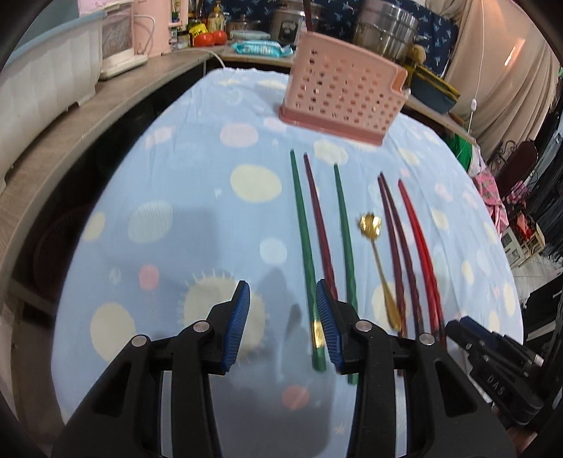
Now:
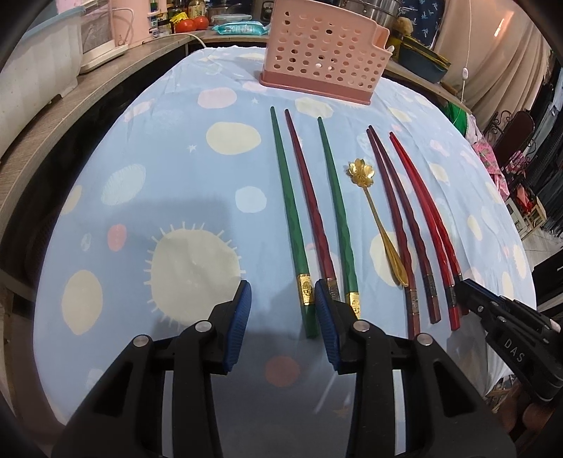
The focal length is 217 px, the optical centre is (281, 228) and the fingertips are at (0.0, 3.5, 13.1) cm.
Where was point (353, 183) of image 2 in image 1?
[362, 236]
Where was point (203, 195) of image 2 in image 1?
[229, 243]
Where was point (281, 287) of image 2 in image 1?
[297, 330]
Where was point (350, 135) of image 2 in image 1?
[362, 184]
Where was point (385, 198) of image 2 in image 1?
[389, 249]
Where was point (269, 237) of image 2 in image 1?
[289, 287]
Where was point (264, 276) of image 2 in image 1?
[284, 321]
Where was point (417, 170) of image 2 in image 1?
[419, 220]
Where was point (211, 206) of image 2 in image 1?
[238, 255]
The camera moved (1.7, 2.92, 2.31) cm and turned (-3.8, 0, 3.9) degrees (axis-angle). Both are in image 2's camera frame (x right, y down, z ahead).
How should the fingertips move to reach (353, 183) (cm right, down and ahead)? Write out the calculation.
Match in image 1: (362, 236)
Lens distortion: too large to triangulate
Estimated depth ≈ 18.5 cm
Right of the camera ≈ 6.4 cm
Down from the camera ≈ -4.0 cm
Offset = (right, down, depth) − fingertips = (6.4, -4.0, 18.5) − (0.0, 3.5, 13.1) = (6.4, -7.5, 5.4) cm
Is that point where the fingertips would close? no
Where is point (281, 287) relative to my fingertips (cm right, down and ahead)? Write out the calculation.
Match in image 1: (297, 330)
Lens distortion: too large to triangulate
Estimated depth ≈ 12.9 cm
Right of the camera = (x − centre x) × depth ÷ focal length = (281 − 281) × 12.9 ÷ 217 = 0.0 cm
Down from the camera = (y − centre y) × depth ÷ focal length = (287 − 228) × 12.9 ÷ 217 = 3.5 cm
Offset = (right, down, depth) − fingertips = (0.0, 3.5, 12.9) − (0.0, 3.5, 13.1) = (0.0, 0.0, -0.2) cm
Is that point where the fingertips would close? yes
